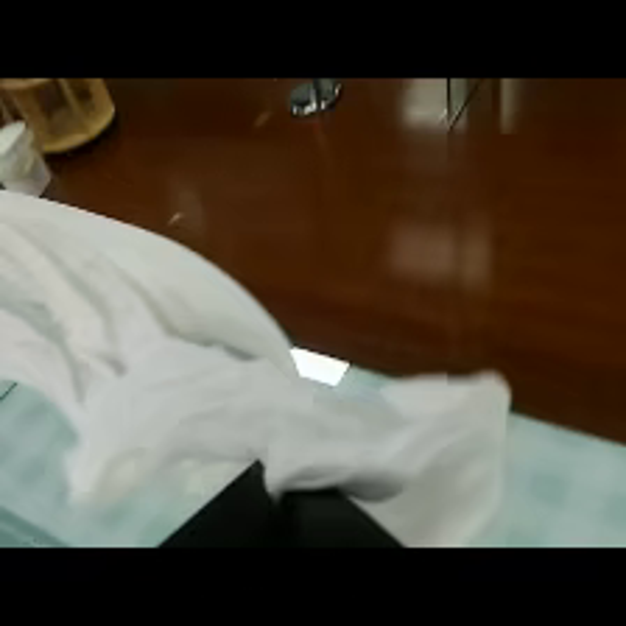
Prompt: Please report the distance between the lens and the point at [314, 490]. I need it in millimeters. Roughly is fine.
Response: ~164 millimetres

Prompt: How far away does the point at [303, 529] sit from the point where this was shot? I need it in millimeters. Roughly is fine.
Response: ~146 millimetres

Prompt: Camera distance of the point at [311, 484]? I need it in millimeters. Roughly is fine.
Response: ~166 millimetres

